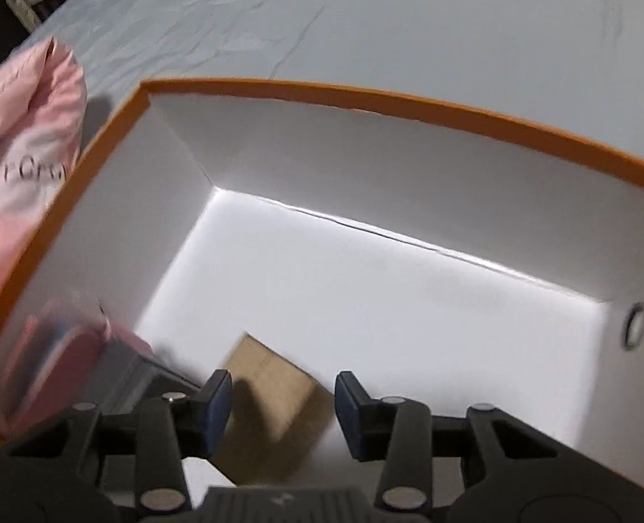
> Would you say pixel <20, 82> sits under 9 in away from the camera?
no
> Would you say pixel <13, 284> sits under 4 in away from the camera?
no
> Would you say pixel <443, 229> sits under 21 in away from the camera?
yes
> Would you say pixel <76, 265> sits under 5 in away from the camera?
no
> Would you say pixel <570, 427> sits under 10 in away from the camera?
yes
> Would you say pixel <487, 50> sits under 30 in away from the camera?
yes
